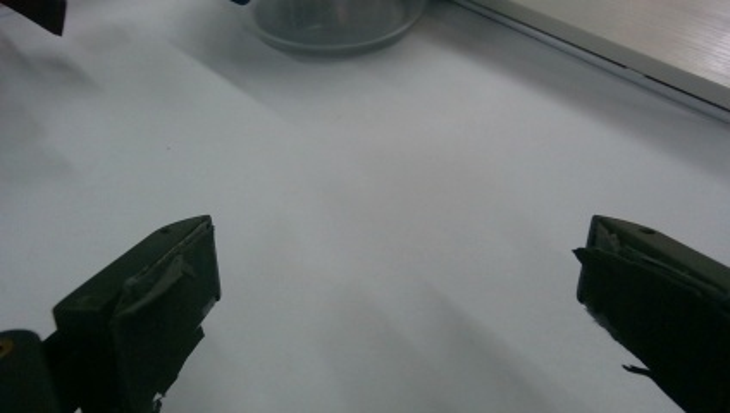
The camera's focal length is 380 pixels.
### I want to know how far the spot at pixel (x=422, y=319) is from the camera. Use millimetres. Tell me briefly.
Close to 134 mm.

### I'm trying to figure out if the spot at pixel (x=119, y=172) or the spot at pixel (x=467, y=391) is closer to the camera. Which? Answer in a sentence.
The spot at pixel (x=467, y=391) is nearer.

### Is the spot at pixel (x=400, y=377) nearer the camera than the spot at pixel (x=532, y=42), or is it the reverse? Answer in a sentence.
The spot at pixel (x=400, y=377) is the nearer one.

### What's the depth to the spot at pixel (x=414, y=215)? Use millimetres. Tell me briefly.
About 159 mm from the camera.

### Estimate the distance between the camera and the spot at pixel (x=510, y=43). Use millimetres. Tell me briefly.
Somewhere near 230 mm.

